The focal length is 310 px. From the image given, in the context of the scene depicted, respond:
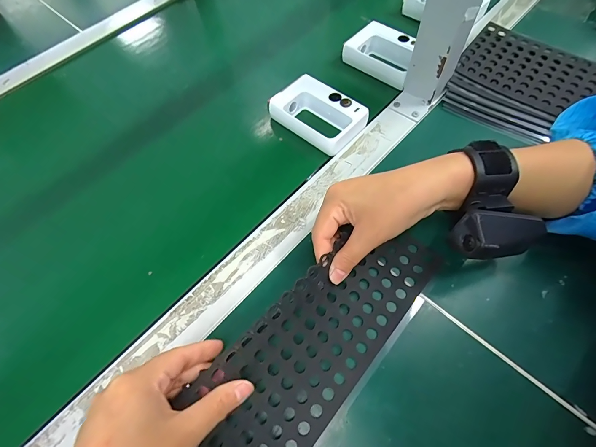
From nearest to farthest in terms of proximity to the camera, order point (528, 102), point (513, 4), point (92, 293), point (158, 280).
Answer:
point (528, 102) → point (513, 4) → point (92, 293) → point (158, 280)

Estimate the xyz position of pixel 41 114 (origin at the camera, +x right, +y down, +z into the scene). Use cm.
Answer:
(-49.8, -21.1, 61.0)

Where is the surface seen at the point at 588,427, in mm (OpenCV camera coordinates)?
(197, 139, 213)

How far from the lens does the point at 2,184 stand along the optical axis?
0.607 metres

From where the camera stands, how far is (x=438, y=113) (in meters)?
0.361

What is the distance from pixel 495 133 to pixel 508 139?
0.014 meters

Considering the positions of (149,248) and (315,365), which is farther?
(149,248)

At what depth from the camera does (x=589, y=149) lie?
0.789ft

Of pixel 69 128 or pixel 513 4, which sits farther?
pixel 69 128

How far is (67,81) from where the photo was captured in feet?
1.959

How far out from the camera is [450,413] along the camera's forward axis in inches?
9.20

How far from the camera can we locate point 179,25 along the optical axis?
53.9cm

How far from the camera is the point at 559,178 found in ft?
0.779

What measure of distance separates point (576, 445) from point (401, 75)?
1.188 feet

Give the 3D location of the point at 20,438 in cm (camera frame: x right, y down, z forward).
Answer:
(-45.6, 35.3, 51.6)

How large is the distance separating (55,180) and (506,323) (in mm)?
807

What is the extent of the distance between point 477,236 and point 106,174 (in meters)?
0.735

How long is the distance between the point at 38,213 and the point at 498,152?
0.798 m

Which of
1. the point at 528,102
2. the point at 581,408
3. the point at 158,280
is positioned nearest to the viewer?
the point at 581,408

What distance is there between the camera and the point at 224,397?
20.0 cm

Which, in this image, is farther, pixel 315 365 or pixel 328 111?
pixel 328 111

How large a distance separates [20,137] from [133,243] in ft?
0.956

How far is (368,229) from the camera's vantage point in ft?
0.793
